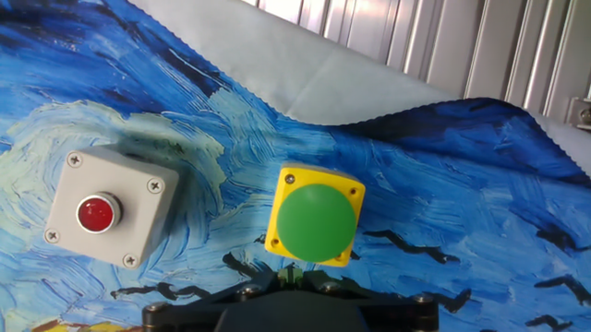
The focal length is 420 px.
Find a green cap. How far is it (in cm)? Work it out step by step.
Pixel: (317, 219)
Edges: (277, 223), (355, 223)
Apparent size = 355 - 277 = 78 px
Physical size: about 5.9 cm
Distance from the camera = focal length * physical size / apparent size = 420 * 5.9 / 78 = 31.8 cm
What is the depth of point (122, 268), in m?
0.397
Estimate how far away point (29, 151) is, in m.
0.383
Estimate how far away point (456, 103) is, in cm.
37.2
